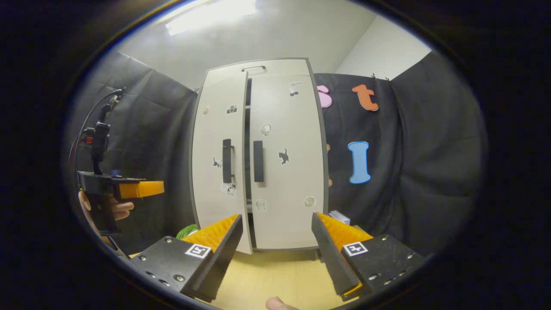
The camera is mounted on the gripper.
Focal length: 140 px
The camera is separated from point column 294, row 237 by 17 in.
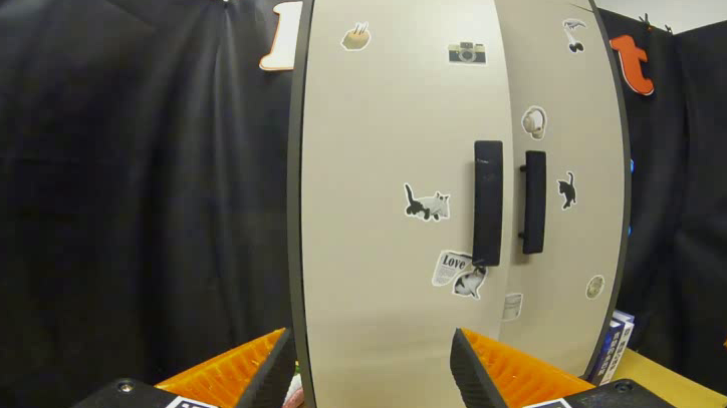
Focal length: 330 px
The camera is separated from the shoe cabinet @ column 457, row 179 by 13 in.
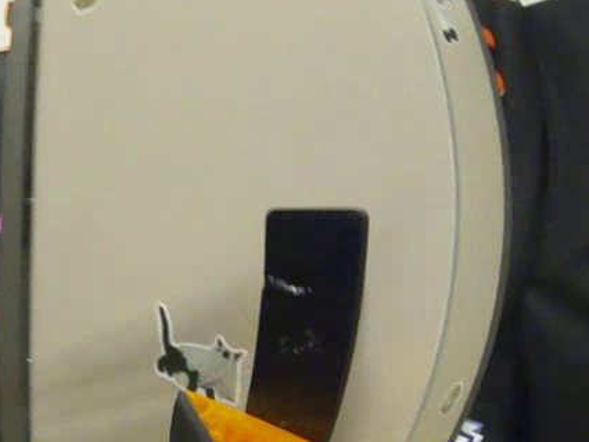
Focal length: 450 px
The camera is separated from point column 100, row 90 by 9 in.
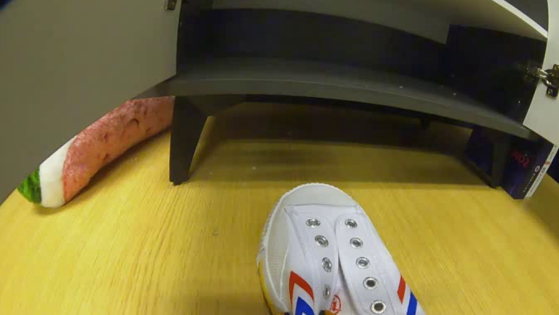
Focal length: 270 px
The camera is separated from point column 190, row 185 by 12 in.
